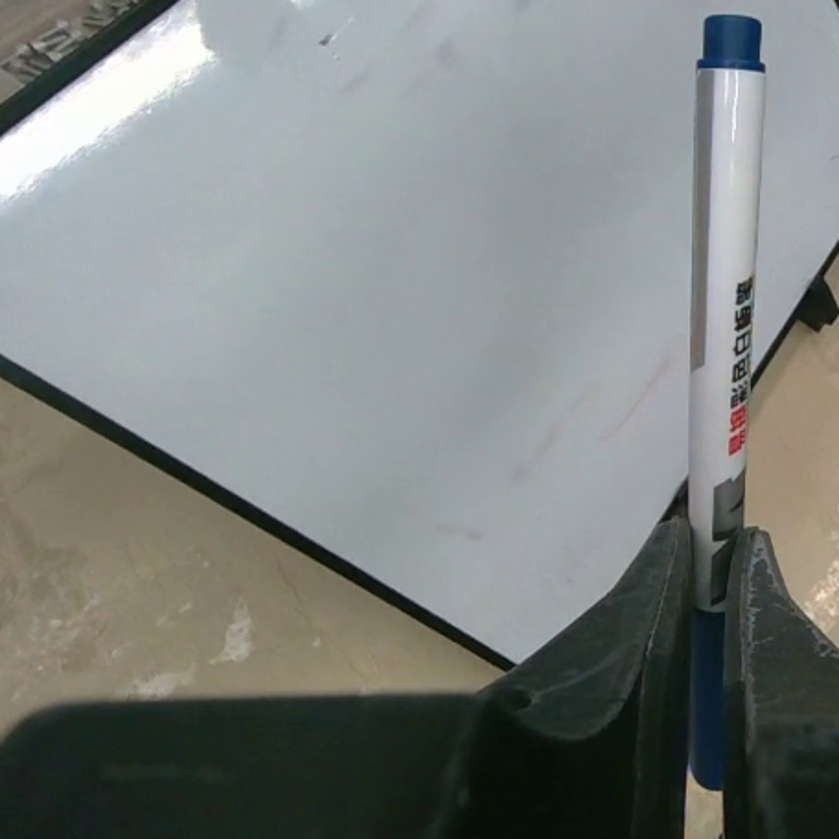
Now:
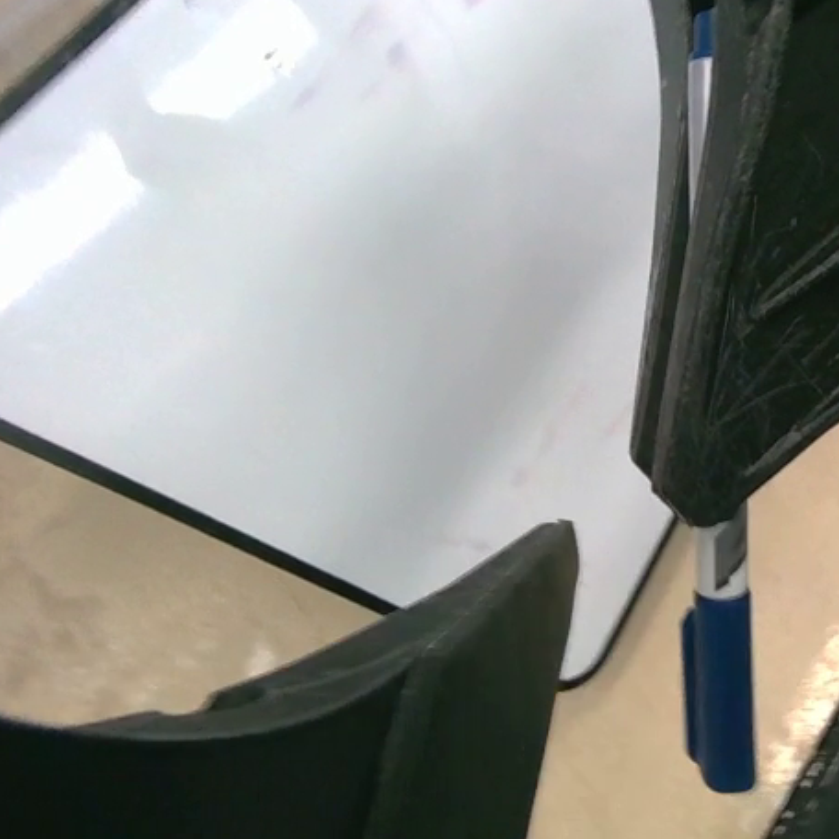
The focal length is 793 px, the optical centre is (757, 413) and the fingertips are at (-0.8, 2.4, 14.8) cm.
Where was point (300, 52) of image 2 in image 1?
[356, 40]
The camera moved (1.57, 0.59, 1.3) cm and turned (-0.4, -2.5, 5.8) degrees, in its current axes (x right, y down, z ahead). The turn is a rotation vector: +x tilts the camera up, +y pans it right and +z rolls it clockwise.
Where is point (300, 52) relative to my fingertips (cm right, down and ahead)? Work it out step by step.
In image 1: (356, 40)
Lens distortion: small
Corrected for the turn = (356, 40) rotated by (0.4, 2.5, -5.8) degrees = (362, 81)
Shift in x = 362 - 300 = 62 px
Pixels from centre = 362 - 757 = -395 px
Depth = (focal length · move right - pixels from centre · move ahead) / shift = (793 · 1.57 - (-395) · 1.3) / 62 = (1245.01 - (-513.5)) / 62 = 1758.51 / 62 = 28.4 cm
Right of the camera ≈ -16.6 cm
Down from the camera ≈ -13.1 cm
From the fingertips = (right, down, depth) - fingertips = (-16.6, -13.1, 28.4) - (-0.8, 2.4, 14.8) = (-15.8, -15.5, 13.6) cm
Between the fingers? no
